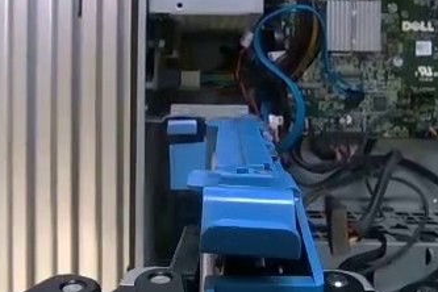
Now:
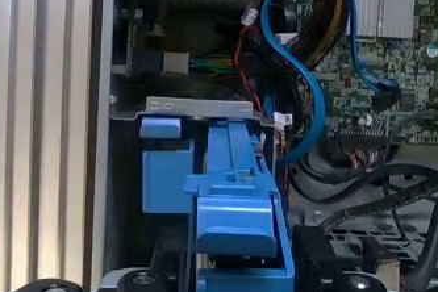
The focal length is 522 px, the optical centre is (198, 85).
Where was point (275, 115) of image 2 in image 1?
[270, 117]
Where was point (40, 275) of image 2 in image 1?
[82, 259]
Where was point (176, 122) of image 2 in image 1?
[193, 122]
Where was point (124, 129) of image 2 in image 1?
[155, 129]
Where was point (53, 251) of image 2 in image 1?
[92, 239]
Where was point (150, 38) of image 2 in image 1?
[169, 60]
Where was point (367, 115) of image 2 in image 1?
[347, 115]
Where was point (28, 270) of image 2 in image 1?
[72, 255]
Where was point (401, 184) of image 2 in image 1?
[378, 172]
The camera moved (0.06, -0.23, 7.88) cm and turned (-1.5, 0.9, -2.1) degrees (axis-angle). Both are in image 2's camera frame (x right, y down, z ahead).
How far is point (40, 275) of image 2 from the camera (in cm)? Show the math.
In image 1: (82, 259)
Lens distortion: small
Without the rotation = (82, 259) rotated by (1.5, -0.9, 2.1) degrees = (68, 240)
Parallax in y = 240 - 275 = -35 px
Pixels from centre = 240 - 85 = 155 px
Depth = (focal length * move down - pixels from centre * move ahead) / parallax = (522 * (-0.23) - 155 * 7.88) / (-35) = (-120.06 - 1221.4) / (-35) = -1341.46 / (-35) = 38.3 cm
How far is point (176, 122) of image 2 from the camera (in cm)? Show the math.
In image 1: (193, 122)
Lens distortion: small
Without the rotation = (193, 122) rotated by (1.5, -0.9, 2.1) degrees = (184, 108)
Parallax in y = 108 - 122 = -14 px
Pixels from centre = 108 - 85 = 23 px
Depth = (focal length * move down - pixels from centre * move ahead) / parallax = (522 * (-0.23) - 23 * 7.88) / (-14) = (-120.06 - 181.24) / (-14) = -301.3 / (-14) = 21.5 cm
